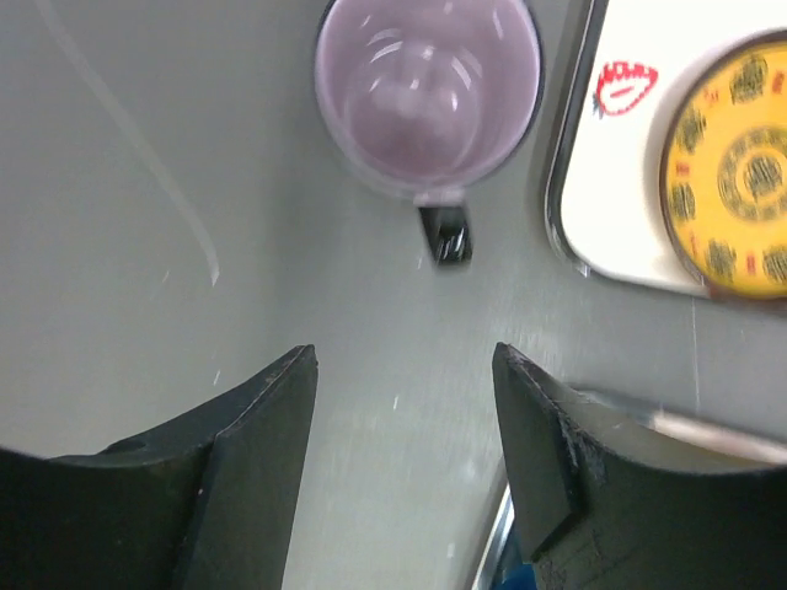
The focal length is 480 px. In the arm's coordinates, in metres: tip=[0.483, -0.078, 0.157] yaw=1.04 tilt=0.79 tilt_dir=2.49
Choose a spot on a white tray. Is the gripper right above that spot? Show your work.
White tray: pixel (605, 221)
Where the gripper would land: (380, 310)
Offset right in the image ≈ 0.126 m
Offset up in the image ≈ 0.050 m
Image right, in the arm's axes = (cos(yaw), sin(yaw)) = (cos(1.04), sin(1.04)) = (0.506, 0.862)
Image up, in the arm's axes = (-sin(yaw), cos(yaw)) = (-0.862, 0.506)
Move = offset right * image right + offset up * image up = 0.126 * (0.506, 0.862) + 0.050 * (-0.862, 0.506) = (0.021, 0.134) m
Target = tip + move = (0.483, -0.078) + (0.021, 0.134) = (0.504, 0.056) m
Distance to move = sqrt(0.021^2 + 0.134^2) = 0.136 m
Lined up (within 0.02 m)? 0.136 >= 0.02, so no
